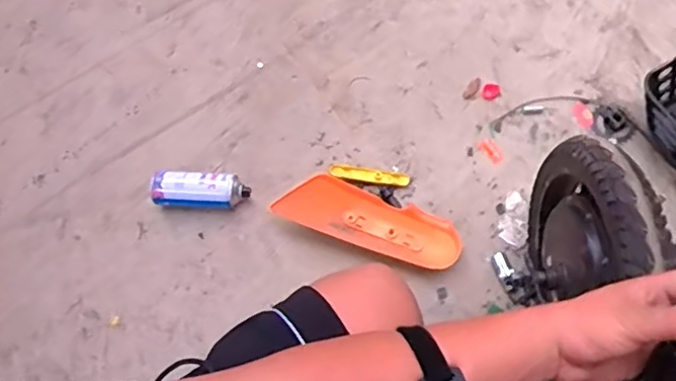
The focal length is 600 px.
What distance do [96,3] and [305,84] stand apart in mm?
530

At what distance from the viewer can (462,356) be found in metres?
0.452

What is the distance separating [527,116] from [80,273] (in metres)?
0.939

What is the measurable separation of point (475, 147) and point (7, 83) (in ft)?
3.229

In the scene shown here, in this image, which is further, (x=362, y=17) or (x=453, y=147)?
(x=362, y=17)

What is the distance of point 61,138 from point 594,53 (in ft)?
3.727

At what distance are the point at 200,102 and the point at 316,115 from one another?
0.248m

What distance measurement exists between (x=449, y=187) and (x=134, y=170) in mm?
635

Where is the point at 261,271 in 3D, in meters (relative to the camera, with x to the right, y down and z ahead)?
(-0.144, 0.151, 1.136)

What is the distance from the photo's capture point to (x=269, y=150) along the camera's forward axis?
1226 mm

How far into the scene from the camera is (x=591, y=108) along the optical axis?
123.1 centimetres

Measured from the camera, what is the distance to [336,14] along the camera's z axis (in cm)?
134.3

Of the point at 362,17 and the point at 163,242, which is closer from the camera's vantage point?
the point at 163,242

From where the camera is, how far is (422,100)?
1.255 m

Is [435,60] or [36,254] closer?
[36,254]

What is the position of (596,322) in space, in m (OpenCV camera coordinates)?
(0.194, 0.099, 0.454)

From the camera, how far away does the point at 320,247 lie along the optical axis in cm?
114.1

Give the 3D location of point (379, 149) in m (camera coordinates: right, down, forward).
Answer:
(0.085, -0.083, 1.222)

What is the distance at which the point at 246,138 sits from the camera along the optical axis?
1.241 meters

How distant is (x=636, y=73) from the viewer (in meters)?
1.261

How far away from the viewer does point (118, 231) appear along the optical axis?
1169 mm
